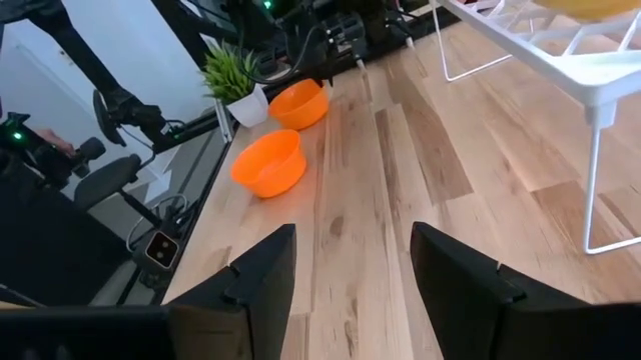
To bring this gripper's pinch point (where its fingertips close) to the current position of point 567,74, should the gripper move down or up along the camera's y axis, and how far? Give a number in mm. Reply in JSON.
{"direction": "up", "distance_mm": 73}

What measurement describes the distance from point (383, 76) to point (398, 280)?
43.0 centimetres

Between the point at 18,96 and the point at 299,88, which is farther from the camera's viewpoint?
the point at 18,96

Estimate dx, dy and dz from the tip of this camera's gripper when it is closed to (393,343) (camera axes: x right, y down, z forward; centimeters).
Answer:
(4.2, 11.2, 15.0)

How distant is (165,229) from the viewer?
47.4 cm

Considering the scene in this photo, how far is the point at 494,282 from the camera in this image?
66 millimetres

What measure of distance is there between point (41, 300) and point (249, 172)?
1911 millimetres

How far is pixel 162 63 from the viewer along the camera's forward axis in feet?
9.35

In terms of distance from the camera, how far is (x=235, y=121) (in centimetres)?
75.2

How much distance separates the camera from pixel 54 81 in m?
2.43

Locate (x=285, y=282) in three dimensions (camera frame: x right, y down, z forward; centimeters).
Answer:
(-1.1, 2.7, 8.7)

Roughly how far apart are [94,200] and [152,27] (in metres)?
1.74

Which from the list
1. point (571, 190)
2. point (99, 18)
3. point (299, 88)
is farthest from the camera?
point (99, 18)

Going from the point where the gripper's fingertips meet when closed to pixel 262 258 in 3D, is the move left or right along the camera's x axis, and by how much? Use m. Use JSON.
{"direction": "left", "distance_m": 0.026}

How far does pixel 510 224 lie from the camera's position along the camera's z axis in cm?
28.8

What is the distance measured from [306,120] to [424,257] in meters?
0.52

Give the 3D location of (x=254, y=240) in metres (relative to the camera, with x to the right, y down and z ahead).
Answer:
(-0.096, 0.079, 0.432)

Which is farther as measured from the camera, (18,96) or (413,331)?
(18,96)

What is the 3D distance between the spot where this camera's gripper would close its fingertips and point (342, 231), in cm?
26.8

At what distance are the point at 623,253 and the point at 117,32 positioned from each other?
3.35 m

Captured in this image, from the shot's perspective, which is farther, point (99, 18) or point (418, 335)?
point (99, 18)

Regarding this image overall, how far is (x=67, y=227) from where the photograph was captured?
71.77 inches

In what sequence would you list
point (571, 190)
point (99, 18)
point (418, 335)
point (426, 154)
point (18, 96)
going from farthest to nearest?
point (99, 18), point (18, 96), point (426, 154), point (571, 190), point (418, 335)

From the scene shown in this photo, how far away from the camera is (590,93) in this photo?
0.15 metres

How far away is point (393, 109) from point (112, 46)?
303.9 centimetres

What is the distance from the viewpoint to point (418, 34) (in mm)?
672

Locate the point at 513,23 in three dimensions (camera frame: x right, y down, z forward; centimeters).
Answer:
(14.4, -12.2, 24.9)
